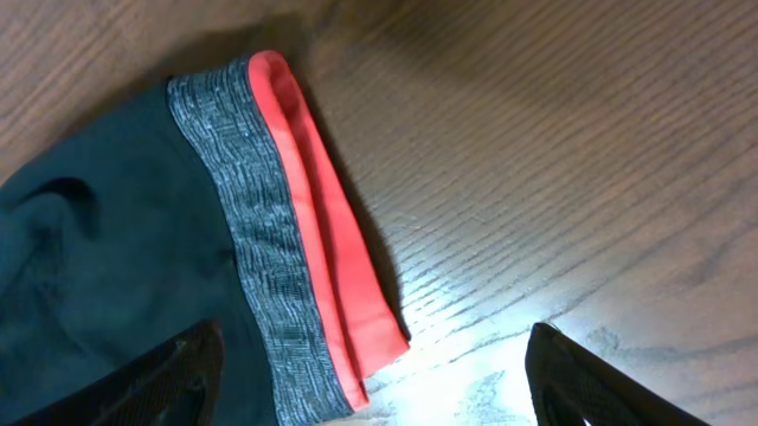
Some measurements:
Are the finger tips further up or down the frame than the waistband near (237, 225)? Down.
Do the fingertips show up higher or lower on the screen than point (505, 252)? Lower.
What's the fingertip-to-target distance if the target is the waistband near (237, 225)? 4.9 inches.
